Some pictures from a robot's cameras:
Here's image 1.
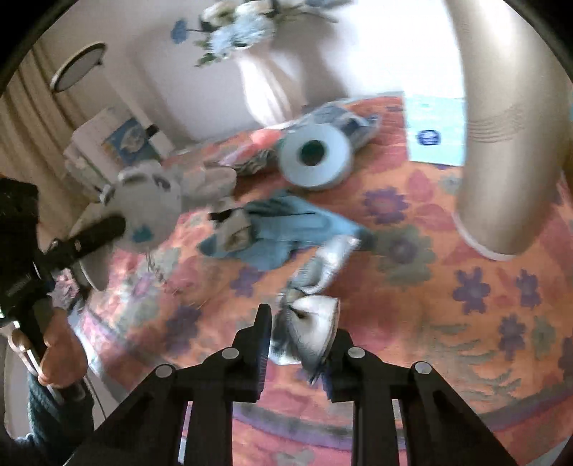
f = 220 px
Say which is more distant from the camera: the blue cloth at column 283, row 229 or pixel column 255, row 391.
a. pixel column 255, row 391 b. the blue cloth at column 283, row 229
b
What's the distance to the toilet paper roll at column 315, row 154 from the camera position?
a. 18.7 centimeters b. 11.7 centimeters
a
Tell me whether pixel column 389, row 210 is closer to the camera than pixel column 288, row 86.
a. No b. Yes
b
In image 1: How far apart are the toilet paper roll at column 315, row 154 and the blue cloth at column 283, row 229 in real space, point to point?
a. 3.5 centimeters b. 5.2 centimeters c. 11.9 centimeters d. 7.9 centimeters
d
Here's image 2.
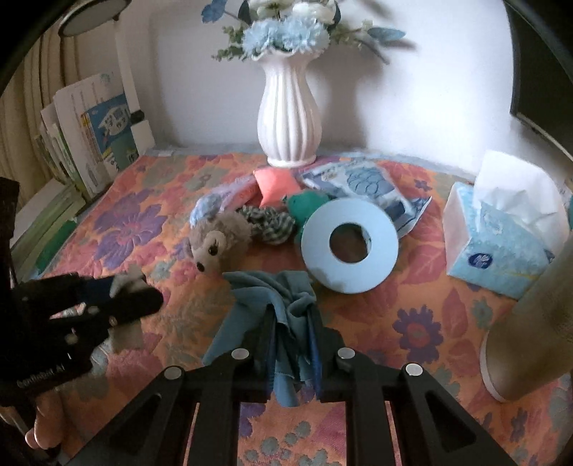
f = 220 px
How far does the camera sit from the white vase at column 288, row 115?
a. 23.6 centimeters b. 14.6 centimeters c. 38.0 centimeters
a
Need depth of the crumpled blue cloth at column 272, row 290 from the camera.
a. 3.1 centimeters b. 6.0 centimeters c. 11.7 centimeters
c
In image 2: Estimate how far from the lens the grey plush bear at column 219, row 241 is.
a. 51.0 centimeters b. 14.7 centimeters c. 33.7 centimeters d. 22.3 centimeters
b
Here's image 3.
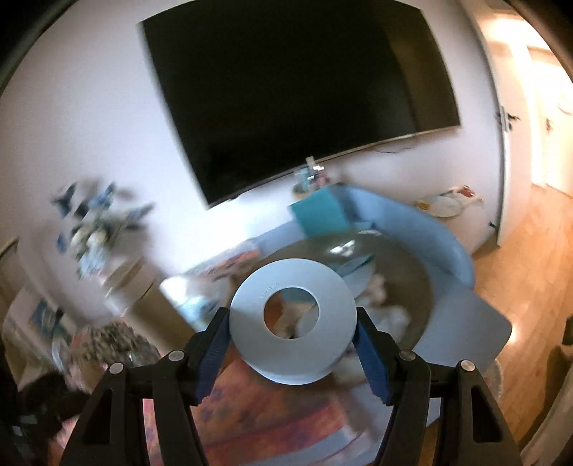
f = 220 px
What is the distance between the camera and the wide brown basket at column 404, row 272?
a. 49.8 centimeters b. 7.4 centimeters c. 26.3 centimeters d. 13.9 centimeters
c
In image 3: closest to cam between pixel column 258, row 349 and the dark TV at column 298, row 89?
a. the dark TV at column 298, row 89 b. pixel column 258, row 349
b
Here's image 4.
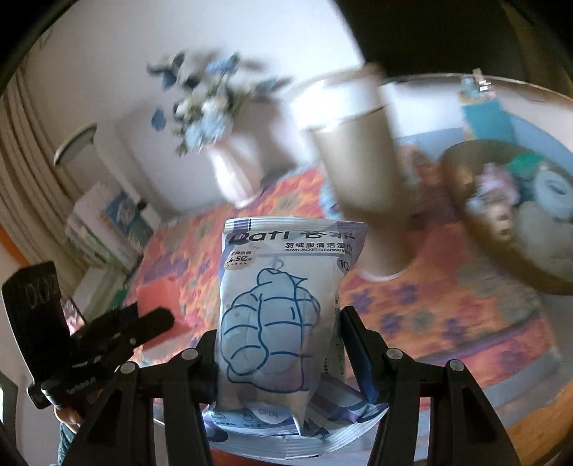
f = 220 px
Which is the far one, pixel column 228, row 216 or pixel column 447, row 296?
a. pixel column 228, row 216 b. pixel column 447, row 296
a
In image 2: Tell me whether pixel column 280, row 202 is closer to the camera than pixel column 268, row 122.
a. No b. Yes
b
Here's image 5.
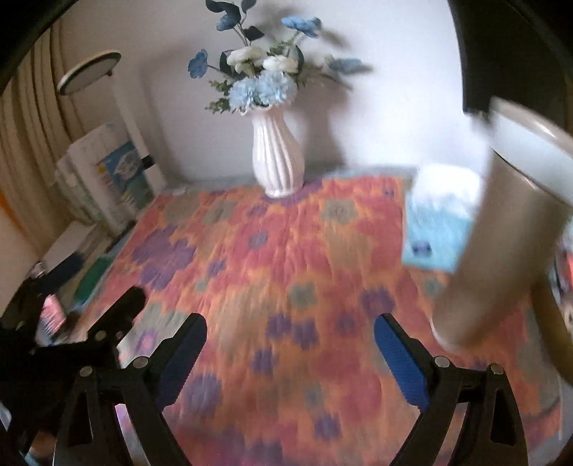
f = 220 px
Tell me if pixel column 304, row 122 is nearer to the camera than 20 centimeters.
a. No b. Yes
a
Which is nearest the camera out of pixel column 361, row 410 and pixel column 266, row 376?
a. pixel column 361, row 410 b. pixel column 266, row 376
a
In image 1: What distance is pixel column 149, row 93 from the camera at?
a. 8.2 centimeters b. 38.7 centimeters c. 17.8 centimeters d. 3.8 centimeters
b
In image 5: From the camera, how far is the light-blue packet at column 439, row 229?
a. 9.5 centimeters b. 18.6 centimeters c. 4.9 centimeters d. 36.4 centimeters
b
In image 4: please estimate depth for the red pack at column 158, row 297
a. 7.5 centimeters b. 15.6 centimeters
b
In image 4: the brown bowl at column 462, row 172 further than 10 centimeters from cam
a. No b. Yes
b
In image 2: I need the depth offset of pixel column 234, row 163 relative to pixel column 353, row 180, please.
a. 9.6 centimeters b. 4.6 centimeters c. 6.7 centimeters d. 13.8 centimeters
d
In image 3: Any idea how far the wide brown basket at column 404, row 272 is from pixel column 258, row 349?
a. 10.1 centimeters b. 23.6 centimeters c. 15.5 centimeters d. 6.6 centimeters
b
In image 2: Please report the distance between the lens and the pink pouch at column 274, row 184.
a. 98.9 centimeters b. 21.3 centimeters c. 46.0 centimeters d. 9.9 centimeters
b
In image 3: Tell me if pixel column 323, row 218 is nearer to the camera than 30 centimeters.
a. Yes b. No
b
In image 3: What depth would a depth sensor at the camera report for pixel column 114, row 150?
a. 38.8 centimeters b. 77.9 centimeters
a
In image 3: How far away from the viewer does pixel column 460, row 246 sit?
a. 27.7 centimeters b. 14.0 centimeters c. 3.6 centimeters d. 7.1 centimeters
a
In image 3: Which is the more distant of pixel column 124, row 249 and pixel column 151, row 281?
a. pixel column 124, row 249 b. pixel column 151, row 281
a
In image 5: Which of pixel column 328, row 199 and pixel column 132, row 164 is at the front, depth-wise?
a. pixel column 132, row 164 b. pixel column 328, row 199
b
